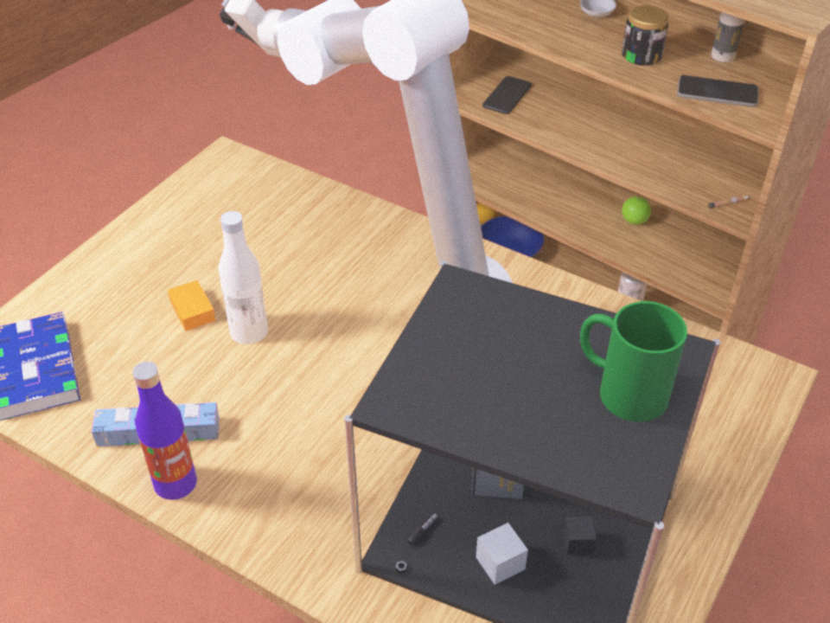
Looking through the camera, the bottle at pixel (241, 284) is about 153 cm away.
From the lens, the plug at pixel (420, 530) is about 135 cm away.
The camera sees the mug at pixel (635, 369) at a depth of 106 cm.
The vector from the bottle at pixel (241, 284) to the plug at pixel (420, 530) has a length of 46 cm.
